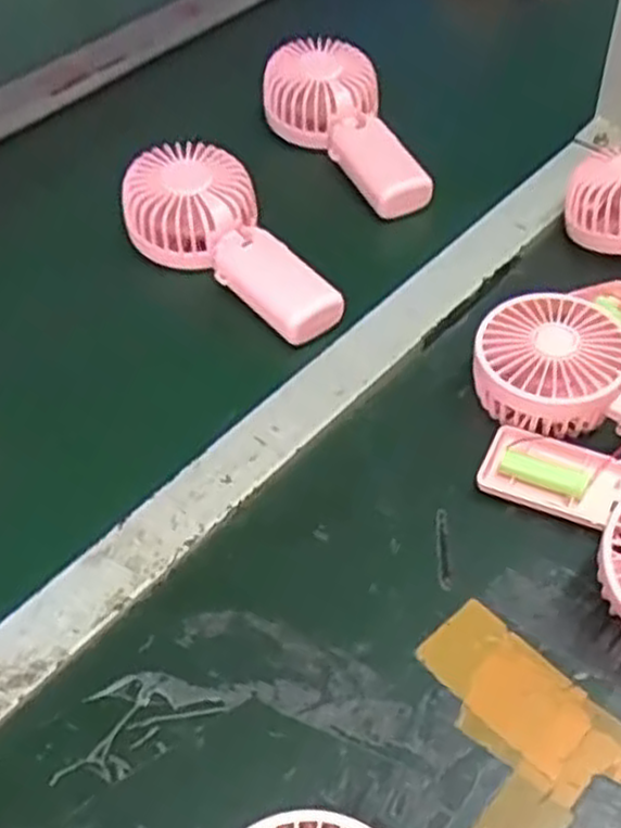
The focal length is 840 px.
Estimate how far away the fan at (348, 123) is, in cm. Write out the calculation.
Opposite edges: (298, 38), (392, 220)
Real size ≈ 15.3 cm
Apparent size = sqrt((392 - 298)^2 + (220 - 38)^2) = 205 px
Depth = focal length * real size / apparent size = 840 * 15.3 / 205 = 62.7 cm
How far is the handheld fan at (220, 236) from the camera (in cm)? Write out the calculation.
Opposite edges: (145, 150), (296, 347)
Real size ≈ 16.4 cm
Apparent size = sqrt((296 - 145)^2 + (347 - 150)^2) = 248 px
Depth = focal length * real size / apparent size = 840 * 16.4 / 248 = 55.5 cm
